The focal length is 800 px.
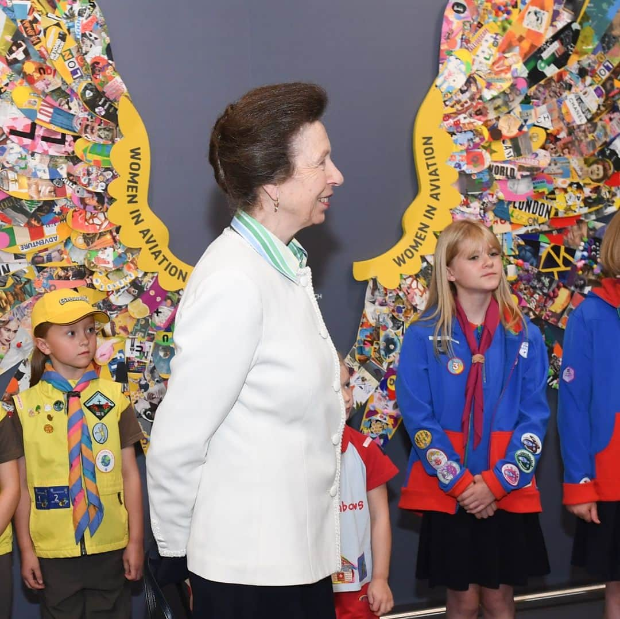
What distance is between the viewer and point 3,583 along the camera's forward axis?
2.13 m

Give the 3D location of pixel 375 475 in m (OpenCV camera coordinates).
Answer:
(0.17, 0.43, 2.05)

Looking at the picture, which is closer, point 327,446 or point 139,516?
point 327,446

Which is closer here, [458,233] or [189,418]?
[189,418]

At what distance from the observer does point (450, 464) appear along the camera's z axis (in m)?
2.17

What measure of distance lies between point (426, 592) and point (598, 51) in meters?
1.99

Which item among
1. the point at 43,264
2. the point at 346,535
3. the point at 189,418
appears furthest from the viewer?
the point at 43,264

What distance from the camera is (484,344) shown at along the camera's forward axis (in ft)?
7.46

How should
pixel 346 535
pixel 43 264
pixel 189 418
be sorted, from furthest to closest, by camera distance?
pixel 43 264
pixel 346 535
pixel 189 418

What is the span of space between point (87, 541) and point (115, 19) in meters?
1.51

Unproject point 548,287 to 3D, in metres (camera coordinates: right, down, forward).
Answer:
(0.85, -0.08, 2.85)

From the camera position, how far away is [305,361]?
134cm

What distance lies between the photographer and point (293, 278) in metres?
1.41

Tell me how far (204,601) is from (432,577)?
1087mm

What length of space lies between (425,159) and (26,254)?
130cm

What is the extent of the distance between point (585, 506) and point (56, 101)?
1.88 metres

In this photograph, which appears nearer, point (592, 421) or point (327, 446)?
point (327, 446)

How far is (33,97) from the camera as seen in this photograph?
2.29 m

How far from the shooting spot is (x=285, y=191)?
4.72 feet

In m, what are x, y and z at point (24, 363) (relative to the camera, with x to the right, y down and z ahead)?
(-0.84, 0.16, 2.34)

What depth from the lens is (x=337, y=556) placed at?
4.67 feet

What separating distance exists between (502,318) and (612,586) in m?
0.82

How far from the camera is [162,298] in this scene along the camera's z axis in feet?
8.12
